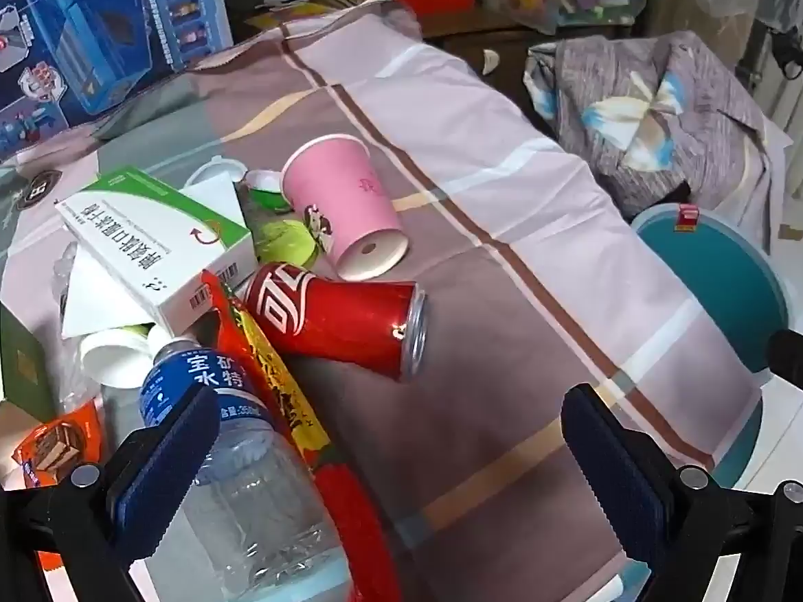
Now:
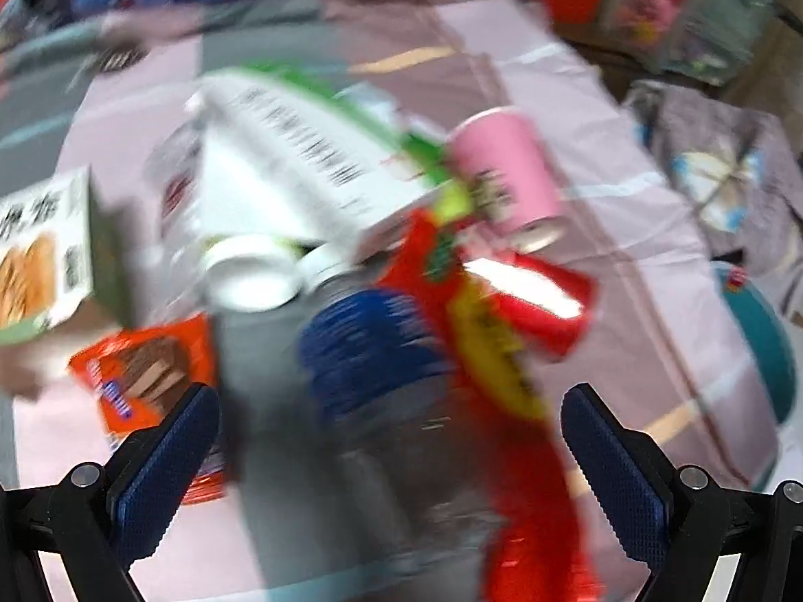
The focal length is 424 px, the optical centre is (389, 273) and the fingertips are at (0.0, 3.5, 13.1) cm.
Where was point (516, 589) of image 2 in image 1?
out of view
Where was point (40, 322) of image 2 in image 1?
out of view
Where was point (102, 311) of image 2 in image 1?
[18, 411]
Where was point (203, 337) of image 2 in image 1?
[96, 418]
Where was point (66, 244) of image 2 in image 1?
out of view
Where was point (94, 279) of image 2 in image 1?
[4, 388]
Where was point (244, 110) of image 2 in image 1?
[83, 224]
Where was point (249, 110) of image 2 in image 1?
[87, 223]
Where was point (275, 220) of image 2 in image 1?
[118, 311]
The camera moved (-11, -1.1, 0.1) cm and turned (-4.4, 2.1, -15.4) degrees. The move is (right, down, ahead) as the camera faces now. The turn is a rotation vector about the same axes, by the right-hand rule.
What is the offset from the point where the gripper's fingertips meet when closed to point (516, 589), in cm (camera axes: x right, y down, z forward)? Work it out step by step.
Match in image 1: out of view, so can't triangulate
Estimated depth ~ 14.0 cm
Right of the camera ~ 5.6 cm
Down from the camera ~ 13.8 cm
Offset = (right, down, depth) - fingertips = (5.6, 13.8, 14.0) - (0.0, 3.5, 13.1) = (5.6, 10.3, 0.9) cm
Between the fingers? no
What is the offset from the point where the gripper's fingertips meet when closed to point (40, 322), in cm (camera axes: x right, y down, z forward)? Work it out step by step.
Match in image 1: out of view, so can't triangulate
Estimated depth ~ 14.2 cm
Right of the camera ~ -15.7 cm
Down from the camera ~ 2.2 cm
Offset = (right, down, depth) - fingertips = (-15.7, 2.2, 14.2) - (0.0, 3.5, 13.1) = (-15.7, -1.3, 1.1) cm
Between the fingers? no
